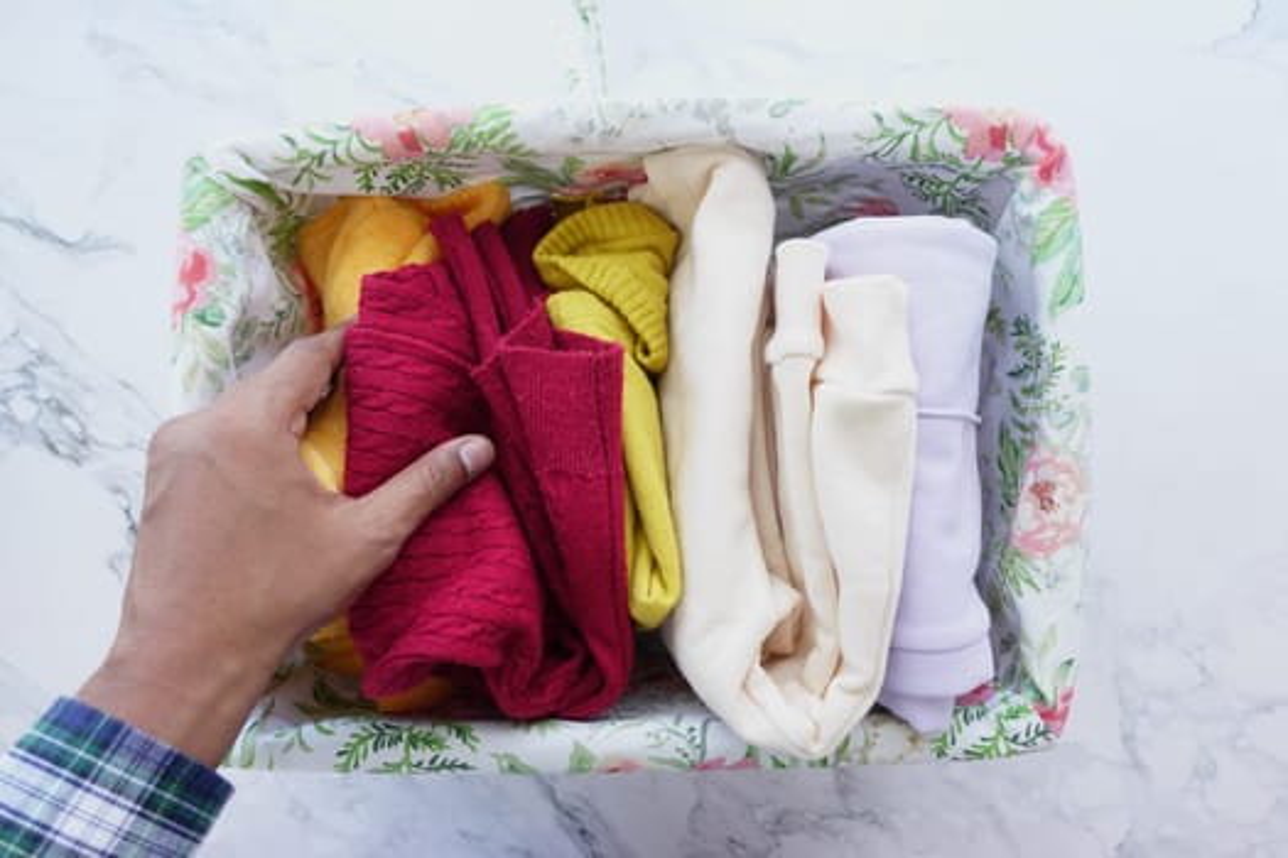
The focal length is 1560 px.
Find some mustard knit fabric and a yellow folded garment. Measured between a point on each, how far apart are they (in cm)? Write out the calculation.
Mustard knit fabric: at (631, 317), depth ≈ 65.2 cm
Yellow folded garment: at (337, 295), depth ≈ 67.6 cm
Difference across the image ≈ 12.9 cm
Depth difference = 67.6 - 65.2 = 2.4 cm
Total distance = sqrt(difference across the image^2 + depth difference^2) = sqrt(12.9^2 + 2.4^2) = 13.1 cm
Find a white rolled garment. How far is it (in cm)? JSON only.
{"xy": [734, 466], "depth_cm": 62.9}
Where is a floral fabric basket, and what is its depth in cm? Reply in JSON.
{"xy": [808, 197], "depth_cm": 69.5}
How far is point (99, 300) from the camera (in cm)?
87.6
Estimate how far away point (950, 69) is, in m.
0.86
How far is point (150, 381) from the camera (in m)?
0.87
